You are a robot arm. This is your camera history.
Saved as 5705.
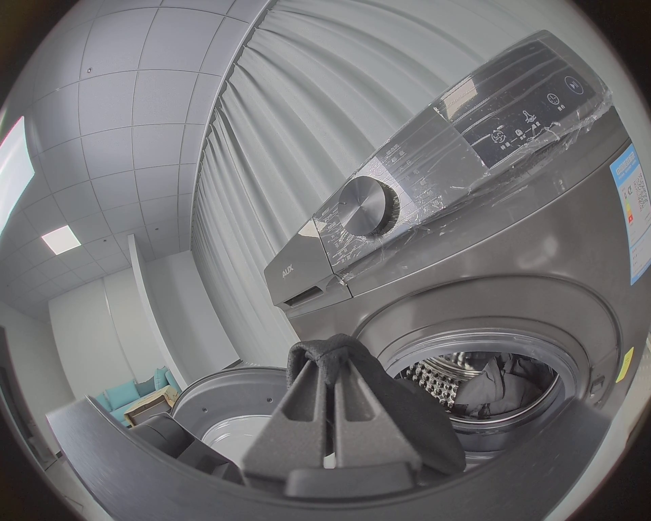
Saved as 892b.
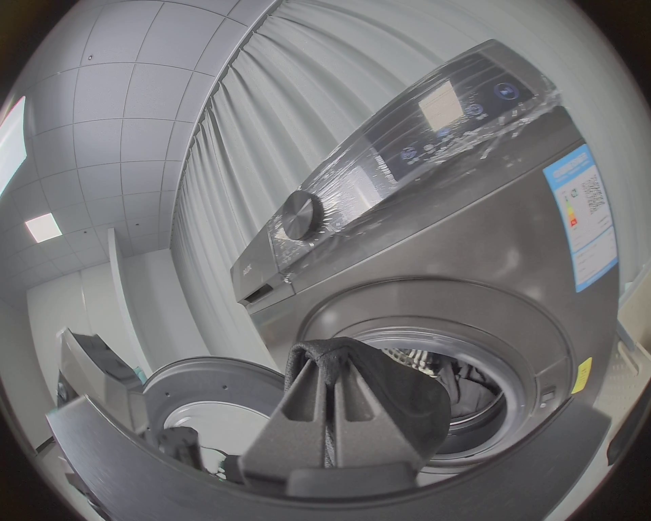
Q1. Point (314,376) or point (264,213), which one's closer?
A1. Point (314,376)

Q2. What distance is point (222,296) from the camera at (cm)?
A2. Approximately 171.1 centimeters

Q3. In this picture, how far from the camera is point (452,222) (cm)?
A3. Approximately 12.7 centimeters

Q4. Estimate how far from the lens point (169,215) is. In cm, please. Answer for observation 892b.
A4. Approximately 258.8 centimeters

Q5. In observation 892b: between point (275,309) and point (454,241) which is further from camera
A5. Point (275,309)

